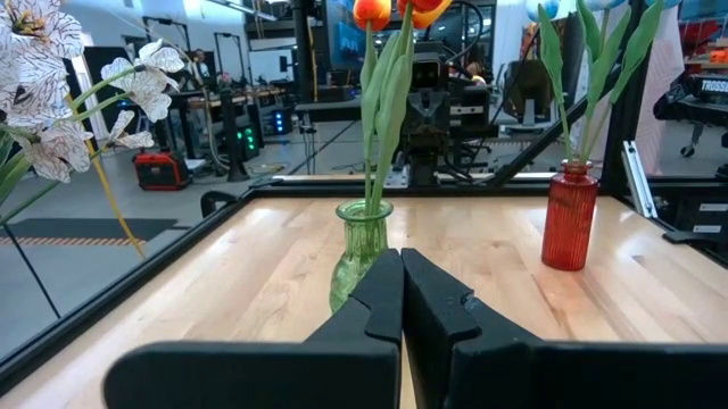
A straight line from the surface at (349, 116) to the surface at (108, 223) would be 107.7 in long.
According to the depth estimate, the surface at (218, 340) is 14.5 in from the camera.
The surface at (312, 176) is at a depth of 35.7 in.
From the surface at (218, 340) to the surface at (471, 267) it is 12.2 in.
